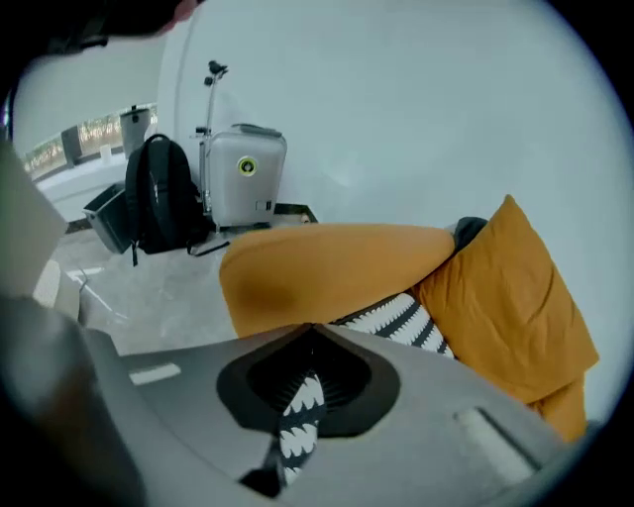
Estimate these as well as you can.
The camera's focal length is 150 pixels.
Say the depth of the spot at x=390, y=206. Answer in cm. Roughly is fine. 56 cm.
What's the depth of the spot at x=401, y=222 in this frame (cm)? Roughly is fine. 53 cm.
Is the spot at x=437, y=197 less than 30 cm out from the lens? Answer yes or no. No.
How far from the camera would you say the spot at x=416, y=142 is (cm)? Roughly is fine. 41 cm.
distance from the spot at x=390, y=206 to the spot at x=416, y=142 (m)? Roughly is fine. 0.27 m.
